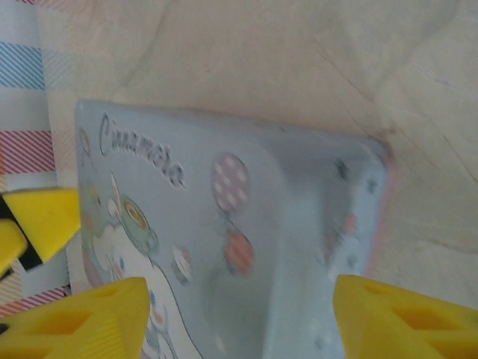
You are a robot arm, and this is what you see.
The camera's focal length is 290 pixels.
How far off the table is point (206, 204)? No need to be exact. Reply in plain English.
Relative to the table, the height of point (206, 204) is 73 mm.

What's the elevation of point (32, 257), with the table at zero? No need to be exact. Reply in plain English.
Measured up from the table, point (32, 257) is at 102 mm.

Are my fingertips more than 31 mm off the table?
yep

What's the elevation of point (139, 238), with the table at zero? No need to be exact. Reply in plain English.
Measured up from the table, point (139, 238) is at 73 mm.

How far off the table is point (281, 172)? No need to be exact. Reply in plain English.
Relative to the table, the height of point (281, 172) is 71 mm.

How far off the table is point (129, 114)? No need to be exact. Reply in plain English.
Point (129, 114) is 74 mm above the table.

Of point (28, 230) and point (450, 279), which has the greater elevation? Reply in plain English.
Of point (28, 230) and point (450, 279), point (28, 230) is higher.

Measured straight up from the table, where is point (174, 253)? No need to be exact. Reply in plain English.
Point (174, 253) is 73 mm above the table.

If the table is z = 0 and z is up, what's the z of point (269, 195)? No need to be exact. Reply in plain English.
Relative to the table, the height of point (269, 195) is 72 mm.

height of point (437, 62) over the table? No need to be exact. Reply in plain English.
Relative to the table, the height of point (437, 62) is 0 mm.

